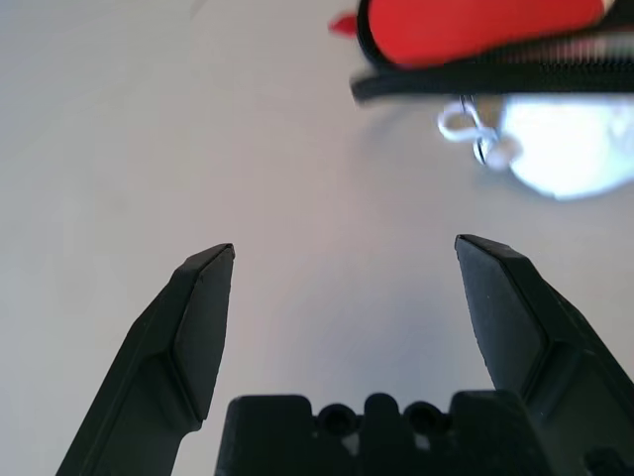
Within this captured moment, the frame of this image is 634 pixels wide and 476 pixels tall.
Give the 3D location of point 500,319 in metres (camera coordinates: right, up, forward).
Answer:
(0.044, -0.019, 0.094)

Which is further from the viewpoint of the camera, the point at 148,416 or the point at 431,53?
the point at 431,53

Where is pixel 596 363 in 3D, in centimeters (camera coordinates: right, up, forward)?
(5.1, -2.2, 7.0)

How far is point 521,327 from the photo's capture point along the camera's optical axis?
8.4cm

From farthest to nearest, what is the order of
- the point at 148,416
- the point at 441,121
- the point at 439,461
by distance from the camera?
the point at 441,121 > the point at 148,416 > the point at 439,461

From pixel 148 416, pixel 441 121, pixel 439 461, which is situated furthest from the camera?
pixel 441 121

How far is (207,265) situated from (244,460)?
6.0 cm

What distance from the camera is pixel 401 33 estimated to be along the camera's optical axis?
314mm

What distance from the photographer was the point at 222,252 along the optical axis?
119 millimetres

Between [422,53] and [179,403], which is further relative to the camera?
[422,53]

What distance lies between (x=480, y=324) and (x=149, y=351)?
0.272 ft

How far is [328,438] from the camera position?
60 millimetres

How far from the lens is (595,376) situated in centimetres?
6.9

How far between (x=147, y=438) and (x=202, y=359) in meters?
0.023

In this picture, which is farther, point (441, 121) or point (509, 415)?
point (441, 121)

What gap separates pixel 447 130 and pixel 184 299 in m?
0.227

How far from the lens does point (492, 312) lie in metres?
0.098

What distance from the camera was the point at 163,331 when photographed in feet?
0.274

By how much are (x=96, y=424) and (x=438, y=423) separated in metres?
0.057

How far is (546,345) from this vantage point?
7.5 cm

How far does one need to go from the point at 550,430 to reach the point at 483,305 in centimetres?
3.3

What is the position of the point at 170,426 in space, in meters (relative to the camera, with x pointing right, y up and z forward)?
(-0.032, -0.041, 0.086)

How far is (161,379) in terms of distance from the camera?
0.081 meters
